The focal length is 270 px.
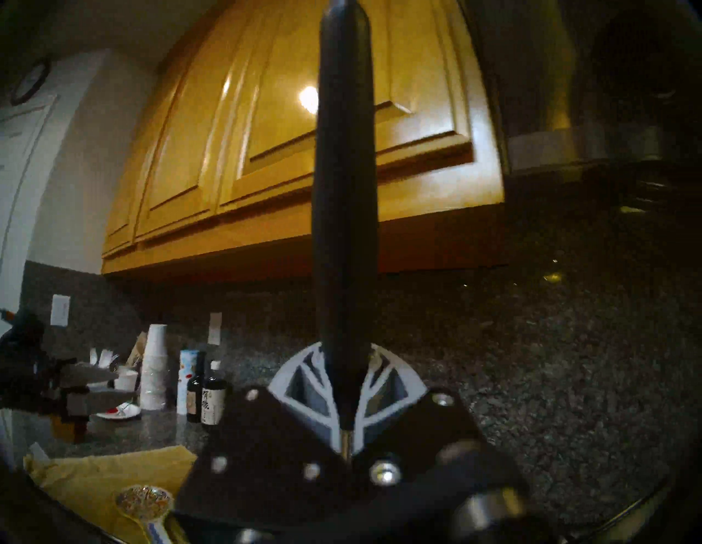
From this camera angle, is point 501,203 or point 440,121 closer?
point 501,203

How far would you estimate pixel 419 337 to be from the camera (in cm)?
52.3

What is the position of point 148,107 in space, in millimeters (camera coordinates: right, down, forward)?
(-875, -716, 1001)

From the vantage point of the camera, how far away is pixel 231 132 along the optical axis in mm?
483

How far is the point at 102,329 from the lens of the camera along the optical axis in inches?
35.27

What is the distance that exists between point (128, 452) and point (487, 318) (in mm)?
833

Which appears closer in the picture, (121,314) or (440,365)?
(440,365)

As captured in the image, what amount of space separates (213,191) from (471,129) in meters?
0.43

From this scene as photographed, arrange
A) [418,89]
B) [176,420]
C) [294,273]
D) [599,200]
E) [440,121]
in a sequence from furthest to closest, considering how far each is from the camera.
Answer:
1. [176,420]
2. [294,273]
3. [599,200]
4. [418,89]
5. [440,121]

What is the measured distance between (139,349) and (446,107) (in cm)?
125.6

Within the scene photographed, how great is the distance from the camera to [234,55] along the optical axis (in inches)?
22.84

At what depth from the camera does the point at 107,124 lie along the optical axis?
937 millimetres

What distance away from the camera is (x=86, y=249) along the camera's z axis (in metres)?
0.87

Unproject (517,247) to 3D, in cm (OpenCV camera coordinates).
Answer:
(30.8, -4.1, 45.7)

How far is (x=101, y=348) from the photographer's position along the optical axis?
88.4 centimetres

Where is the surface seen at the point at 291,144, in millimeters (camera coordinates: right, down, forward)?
(-80, -181, 375)

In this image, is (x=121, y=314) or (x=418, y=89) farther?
(x=121, y=314)

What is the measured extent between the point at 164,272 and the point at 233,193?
0.49 metres

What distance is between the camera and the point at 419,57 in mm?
282

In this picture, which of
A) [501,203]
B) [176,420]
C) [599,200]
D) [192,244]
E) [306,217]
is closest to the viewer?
[501,203]

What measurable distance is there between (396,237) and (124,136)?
1355 millimetres

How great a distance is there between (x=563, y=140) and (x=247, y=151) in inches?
21.02

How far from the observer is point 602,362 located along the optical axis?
35.0 cm
